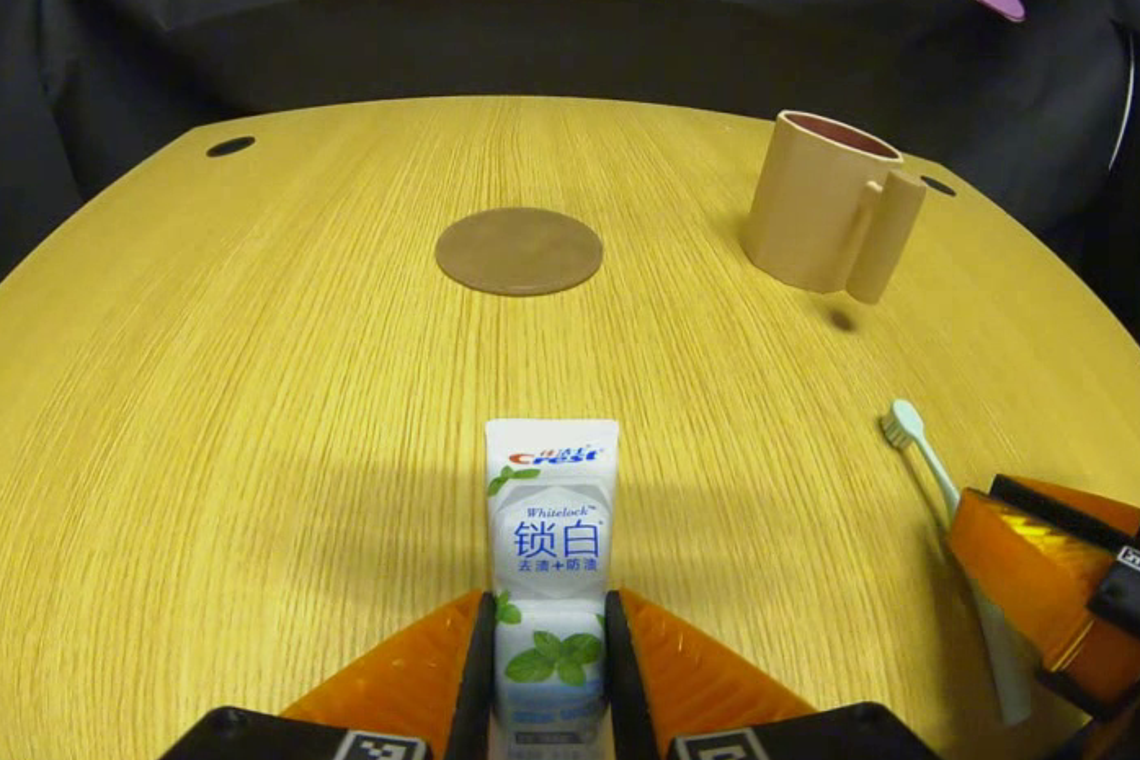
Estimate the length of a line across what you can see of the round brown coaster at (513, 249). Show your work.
Real size ≈ 9.0 cm
Edges: (435, 251), (601, 251)
Size in the image = 601 − 435 = 166 px
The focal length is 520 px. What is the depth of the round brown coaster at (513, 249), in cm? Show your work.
Depth = focal length × real size ÷ size in the image = 520 × 9.0 ÷ 166 = 28.2 cm
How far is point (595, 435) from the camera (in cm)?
14.2
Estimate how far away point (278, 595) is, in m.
0.138
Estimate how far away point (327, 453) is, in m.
0.177
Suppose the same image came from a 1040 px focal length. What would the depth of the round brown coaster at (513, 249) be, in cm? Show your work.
Depth = focal length × real size ÷ size in the image = 1040 × 9.0 ÷ 166 = 56.4 cm
